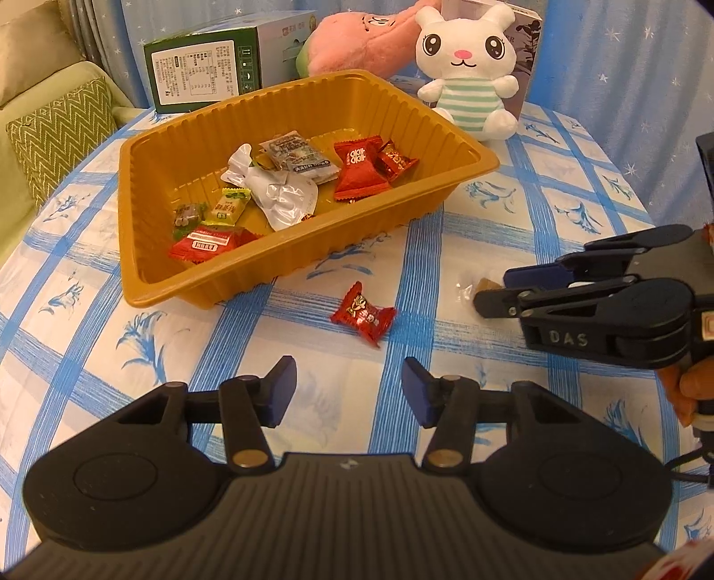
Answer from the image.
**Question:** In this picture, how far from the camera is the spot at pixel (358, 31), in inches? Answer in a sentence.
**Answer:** The spot at pixel (358, 31) appears at a camera distance of 14.8 in.

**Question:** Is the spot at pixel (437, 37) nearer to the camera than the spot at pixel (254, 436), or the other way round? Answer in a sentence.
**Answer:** Checking the spot at pixel (254, 436) against the spot at pixel (437, 37), the one with less depth is the spot at pixel (254, 436).

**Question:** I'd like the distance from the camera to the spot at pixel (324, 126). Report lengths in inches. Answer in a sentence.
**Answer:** The distance from the camera to the spot at pixel (324, 126) comes out to 13.5 in.

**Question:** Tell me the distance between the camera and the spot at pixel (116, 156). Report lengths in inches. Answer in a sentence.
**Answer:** The spot at pixel (116, 156) sits 13.9 in from the camera.

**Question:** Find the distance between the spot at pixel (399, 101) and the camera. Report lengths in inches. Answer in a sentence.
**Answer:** The distance between the lens and the spot at pixel (399, 101) is 11.3 in.

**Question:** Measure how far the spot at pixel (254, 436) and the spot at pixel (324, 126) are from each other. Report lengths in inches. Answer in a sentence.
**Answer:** The real-world distance between the spot at pixel (254, 436) and the spot at pixel (324, 126) is approximately 13.6 in.

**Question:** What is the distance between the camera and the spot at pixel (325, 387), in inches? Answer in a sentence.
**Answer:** In camera coordinates, the spot at pixel (325, 387) has a depth of 7.5 in.

